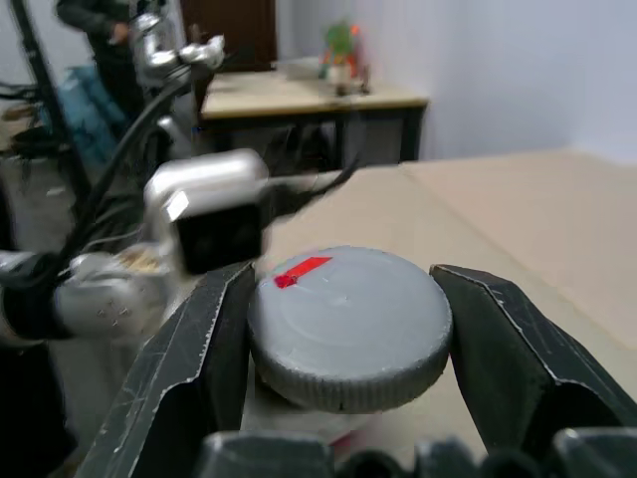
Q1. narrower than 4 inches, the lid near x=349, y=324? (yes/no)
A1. yes

